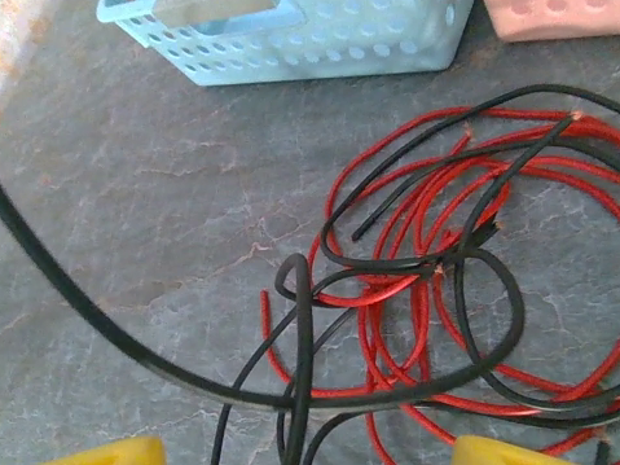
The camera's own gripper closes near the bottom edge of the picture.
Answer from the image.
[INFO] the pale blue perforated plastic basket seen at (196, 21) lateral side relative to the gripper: Left.
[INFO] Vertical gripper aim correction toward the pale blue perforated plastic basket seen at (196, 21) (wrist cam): Up.
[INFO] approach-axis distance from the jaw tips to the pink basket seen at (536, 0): 16 cm.
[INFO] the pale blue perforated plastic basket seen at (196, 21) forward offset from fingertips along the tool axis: 22 cm.
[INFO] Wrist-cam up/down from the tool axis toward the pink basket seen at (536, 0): Up.
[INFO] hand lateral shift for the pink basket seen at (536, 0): 9 cm right.
